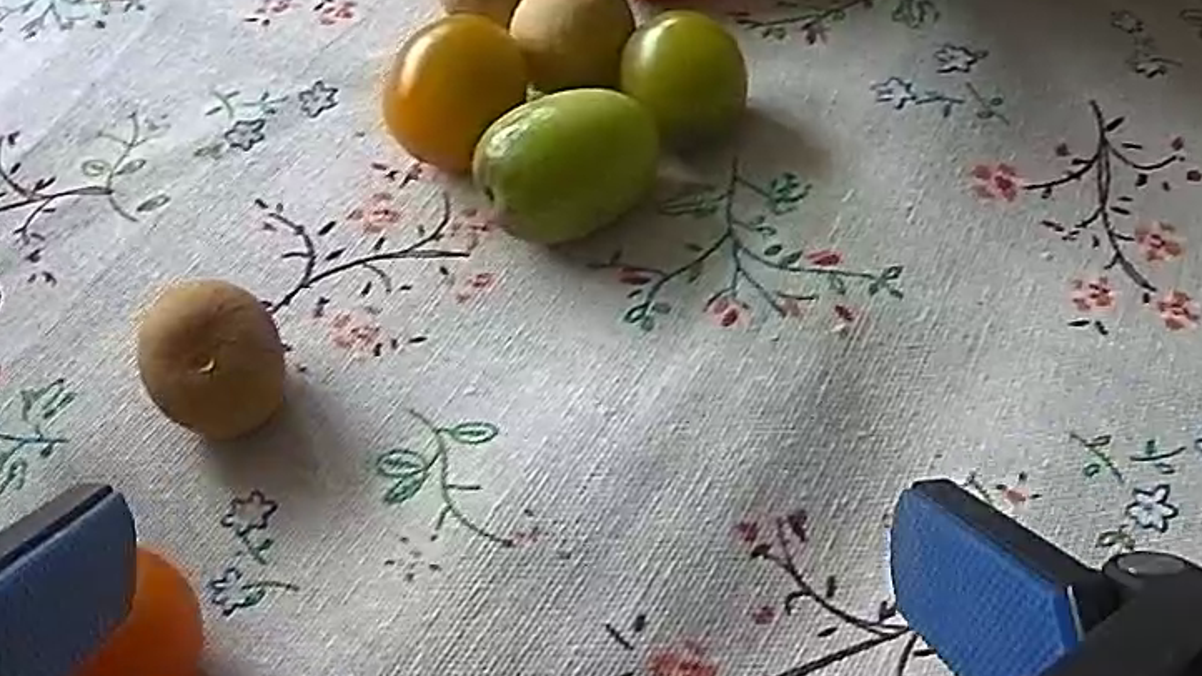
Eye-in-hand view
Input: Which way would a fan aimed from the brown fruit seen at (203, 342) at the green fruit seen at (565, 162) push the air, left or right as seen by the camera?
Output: right
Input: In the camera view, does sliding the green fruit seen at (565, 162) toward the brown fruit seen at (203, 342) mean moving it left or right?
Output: left
